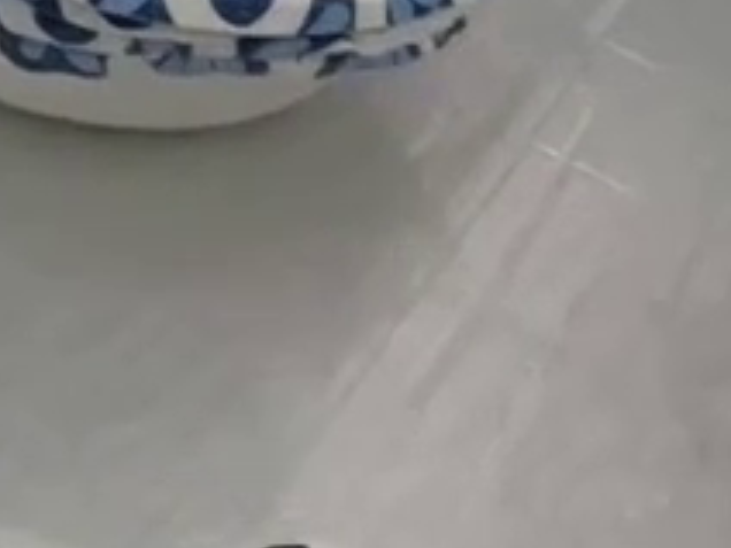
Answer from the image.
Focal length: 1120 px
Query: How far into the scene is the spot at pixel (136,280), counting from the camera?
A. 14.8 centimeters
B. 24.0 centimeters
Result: B.
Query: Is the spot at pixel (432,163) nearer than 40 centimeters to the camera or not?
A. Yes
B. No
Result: A.
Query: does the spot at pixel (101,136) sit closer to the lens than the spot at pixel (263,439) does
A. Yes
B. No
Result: B.
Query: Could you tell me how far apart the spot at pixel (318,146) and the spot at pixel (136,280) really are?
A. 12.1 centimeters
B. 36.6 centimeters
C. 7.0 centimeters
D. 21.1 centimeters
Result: C.
